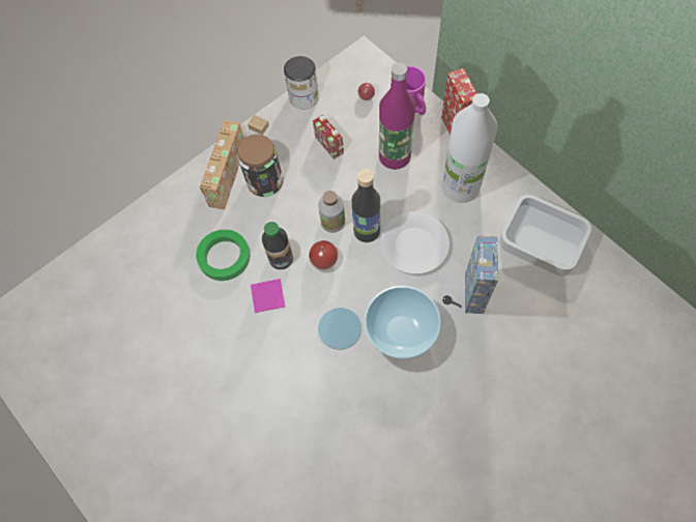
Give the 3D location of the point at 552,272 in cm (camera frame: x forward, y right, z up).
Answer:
(138.4, 44.0, -2.6)

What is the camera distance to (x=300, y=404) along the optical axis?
4.241 feet

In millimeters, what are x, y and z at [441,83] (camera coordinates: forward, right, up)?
(2137, 310, 586)

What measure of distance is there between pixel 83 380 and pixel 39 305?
203 mm

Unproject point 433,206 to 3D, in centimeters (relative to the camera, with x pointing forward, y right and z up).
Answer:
(146.3, 19.3, 12.3)

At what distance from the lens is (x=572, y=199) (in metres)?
1.99

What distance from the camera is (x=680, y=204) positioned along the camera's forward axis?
1635 mm

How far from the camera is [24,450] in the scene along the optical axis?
7.175 feet

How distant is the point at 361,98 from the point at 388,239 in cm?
38.1

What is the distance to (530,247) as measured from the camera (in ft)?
4.62

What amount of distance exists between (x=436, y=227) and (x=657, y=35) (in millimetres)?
620

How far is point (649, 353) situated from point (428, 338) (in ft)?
1.49

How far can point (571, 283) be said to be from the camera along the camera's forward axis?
1.38m

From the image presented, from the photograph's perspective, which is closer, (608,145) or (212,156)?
(212,156)

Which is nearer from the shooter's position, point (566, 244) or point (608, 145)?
point (566, 244)

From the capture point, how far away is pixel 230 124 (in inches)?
57.76

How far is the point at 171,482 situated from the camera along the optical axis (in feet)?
4.08

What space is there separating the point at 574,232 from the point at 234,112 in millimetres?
1712

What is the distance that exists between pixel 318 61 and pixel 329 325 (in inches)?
69.63

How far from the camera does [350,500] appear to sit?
1.22 meters
